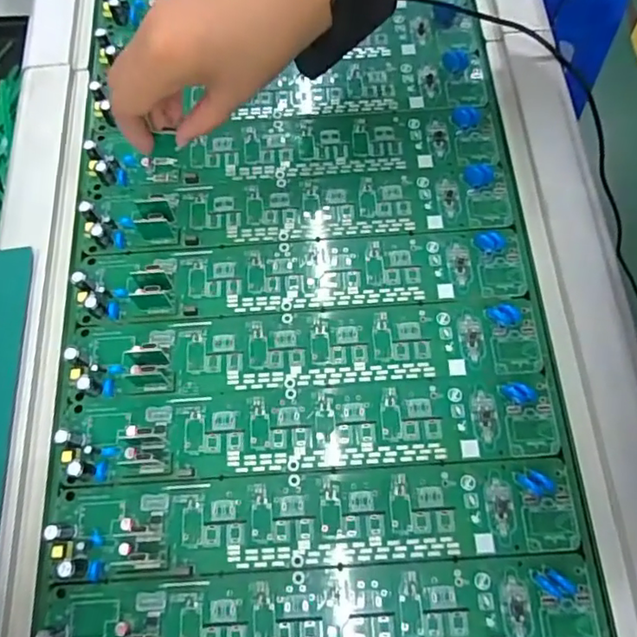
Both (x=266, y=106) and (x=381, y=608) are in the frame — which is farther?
(x=266, y=106)

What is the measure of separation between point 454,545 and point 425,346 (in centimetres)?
11.3

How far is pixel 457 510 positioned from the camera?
305 mm

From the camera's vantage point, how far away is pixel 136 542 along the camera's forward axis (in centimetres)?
30.2

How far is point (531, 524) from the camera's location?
0.302m

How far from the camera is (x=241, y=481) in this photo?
0.314 meters

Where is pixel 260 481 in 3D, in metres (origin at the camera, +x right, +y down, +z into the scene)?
(-0.032, 0.092, 0.313)

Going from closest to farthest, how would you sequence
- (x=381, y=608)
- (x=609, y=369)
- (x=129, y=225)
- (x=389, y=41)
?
1. (x=381, y=608)
2. (x=609, y=369)
3. (x=129, y=225)
4. (x=389, y=41)

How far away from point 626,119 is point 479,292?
159.0 cm

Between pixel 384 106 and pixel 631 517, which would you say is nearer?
pixel 631 517

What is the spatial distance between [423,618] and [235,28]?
1.062ft

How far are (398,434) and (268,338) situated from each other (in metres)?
0.097

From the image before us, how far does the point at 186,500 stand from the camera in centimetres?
31.1

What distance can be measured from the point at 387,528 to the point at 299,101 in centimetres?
29.6

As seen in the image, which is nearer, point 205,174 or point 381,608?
point 381,608

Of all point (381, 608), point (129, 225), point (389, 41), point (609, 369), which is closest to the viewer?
point (381, 608)

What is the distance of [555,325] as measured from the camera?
340 mm

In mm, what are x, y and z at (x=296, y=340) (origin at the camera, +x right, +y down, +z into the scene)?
(-14, 14, 342)

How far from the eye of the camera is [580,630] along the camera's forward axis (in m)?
0.284

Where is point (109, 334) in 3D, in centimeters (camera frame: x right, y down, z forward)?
(-13.1, 1.0, 34.7)

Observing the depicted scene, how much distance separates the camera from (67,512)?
31.2 centimetres

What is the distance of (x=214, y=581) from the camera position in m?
0.297

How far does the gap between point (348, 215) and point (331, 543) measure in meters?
0.205
